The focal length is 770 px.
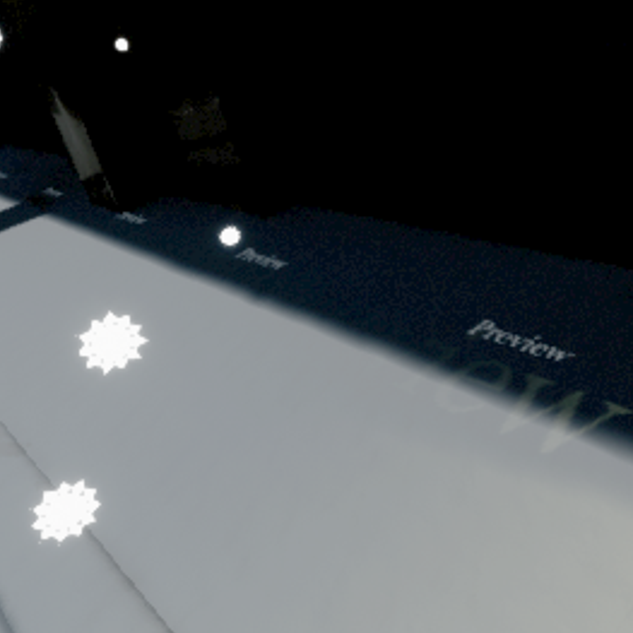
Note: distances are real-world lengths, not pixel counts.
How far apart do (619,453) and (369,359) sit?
1503 millimetres

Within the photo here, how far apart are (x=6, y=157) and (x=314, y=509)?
1185 cm

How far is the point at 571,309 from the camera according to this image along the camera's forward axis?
3.84m

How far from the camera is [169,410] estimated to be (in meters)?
4.32

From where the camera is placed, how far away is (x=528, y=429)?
10.5ft

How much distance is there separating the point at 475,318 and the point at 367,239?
1.64 metres

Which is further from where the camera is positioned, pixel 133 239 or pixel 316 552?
pixel 133 239

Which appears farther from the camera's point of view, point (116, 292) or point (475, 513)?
point (116, 292)

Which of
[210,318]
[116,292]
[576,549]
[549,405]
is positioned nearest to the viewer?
[576,549]

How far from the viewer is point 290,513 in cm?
328

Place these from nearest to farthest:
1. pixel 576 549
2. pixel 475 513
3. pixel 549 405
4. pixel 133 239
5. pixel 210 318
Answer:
pixel 576 549 < pixel 475 513 < pixel 549 405 < pixel 210 318 < pixel 133 239

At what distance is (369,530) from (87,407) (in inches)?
84.7

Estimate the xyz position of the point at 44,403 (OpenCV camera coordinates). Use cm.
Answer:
(-148, 43, 489)

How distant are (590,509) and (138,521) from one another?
6.23 feet

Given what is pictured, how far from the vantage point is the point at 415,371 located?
385 centimetres

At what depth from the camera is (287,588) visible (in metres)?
2.95

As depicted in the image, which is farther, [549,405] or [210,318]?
[210,318]

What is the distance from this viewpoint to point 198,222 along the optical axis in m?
7.11

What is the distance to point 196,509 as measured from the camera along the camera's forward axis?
3.52m

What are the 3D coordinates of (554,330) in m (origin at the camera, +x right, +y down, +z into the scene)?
(1.19, 0.07, 3.72)

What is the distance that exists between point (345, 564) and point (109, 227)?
221 inches

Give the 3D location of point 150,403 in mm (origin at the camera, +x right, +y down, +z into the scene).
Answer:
(-826, 413, 4445)

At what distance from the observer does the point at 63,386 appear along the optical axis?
16.5ft
